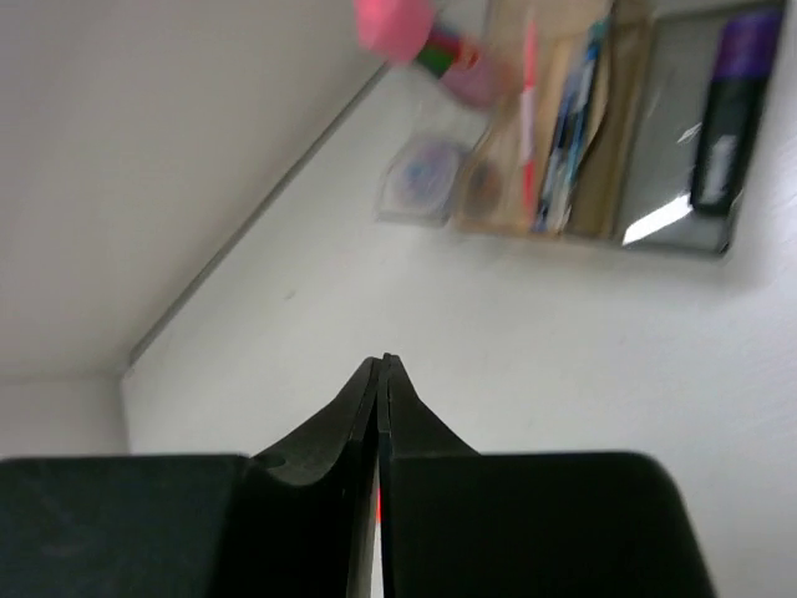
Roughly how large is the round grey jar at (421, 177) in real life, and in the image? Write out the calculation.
Actual size ≈ 6.7 cm
Edge pixels: (408, 221), (436, 132)
Size in pixels = √((436 - 408)² + (221 - 132)²) = 93 px
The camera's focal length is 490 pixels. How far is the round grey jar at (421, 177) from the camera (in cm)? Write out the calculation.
Depth = focal length · actual size / size in pixels = 490 · 6.7 / 93 = 35.3 cm
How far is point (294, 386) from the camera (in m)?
0.534
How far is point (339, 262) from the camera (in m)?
0.498
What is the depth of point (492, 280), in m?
0.378
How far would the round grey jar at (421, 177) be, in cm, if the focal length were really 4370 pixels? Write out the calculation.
Depth = focal length · actual size / size in pixels = 4370 · 6.7 / 93 = 314.8 cm
